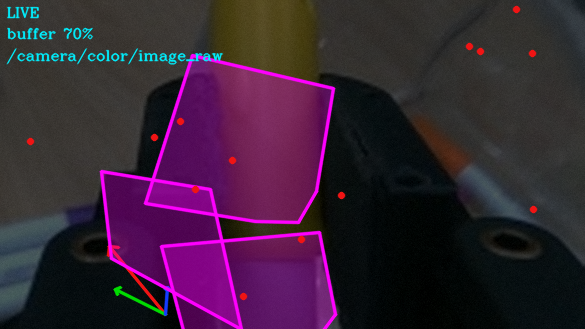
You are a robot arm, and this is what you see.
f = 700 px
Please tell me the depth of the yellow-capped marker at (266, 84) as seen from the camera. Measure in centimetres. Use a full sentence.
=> From the viewpoint of this photo, the yellow-capped marker at (266, 84) is 9.6 cm away.
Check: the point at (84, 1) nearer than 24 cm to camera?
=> No.
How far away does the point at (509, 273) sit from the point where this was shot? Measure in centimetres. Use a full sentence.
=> As far as I can tell, the point at (509, 273) is 6.5 cm from the camera.
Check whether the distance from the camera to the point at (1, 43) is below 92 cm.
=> Yes.
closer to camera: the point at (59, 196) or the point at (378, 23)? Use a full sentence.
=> Between the point at (59, 196) and the point at (378, 23), the one more in the foreground is the point at (59, 196).
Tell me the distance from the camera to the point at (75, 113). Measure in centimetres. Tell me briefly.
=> The scene depth at the point at (75, 113) is 39.8 cm.
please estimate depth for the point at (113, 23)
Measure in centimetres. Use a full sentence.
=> The point at (113, 23) appears at a camera distance of 45.7 cm.
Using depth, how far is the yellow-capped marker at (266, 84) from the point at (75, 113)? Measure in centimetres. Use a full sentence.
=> The distance separating the yellow-capped marker at (266, 84) and the point at (75, 113) is roughly 32.8 cm.
